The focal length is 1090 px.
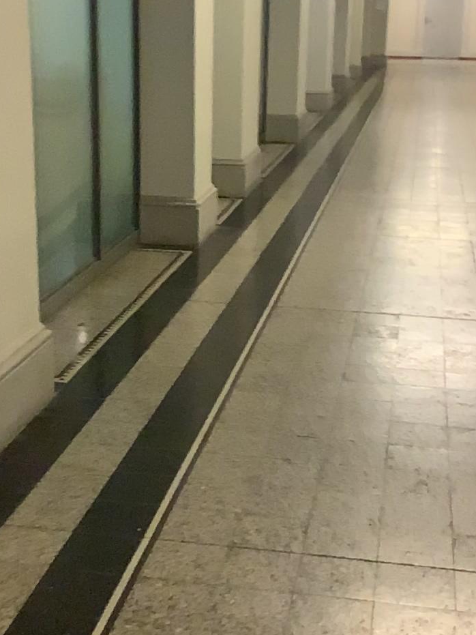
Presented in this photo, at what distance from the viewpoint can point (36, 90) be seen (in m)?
3.70

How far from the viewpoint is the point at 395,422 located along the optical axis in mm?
3891

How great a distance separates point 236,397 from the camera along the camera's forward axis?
408 cm

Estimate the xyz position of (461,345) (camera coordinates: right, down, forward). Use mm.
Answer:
(975, 123, 4741)

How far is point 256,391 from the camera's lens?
414 cm

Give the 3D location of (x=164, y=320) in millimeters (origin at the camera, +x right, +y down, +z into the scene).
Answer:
(-332, 12, 4928)

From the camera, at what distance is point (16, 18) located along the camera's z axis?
3.46 meters

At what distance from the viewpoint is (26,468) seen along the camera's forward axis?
3.45 m

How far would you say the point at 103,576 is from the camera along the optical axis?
111 inches

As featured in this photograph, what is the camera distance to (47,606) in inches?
105

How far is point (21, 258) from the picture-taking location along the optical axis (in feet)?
12.3

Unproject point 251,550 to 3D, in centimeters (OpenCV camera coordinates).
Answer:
(4, 63, 298)
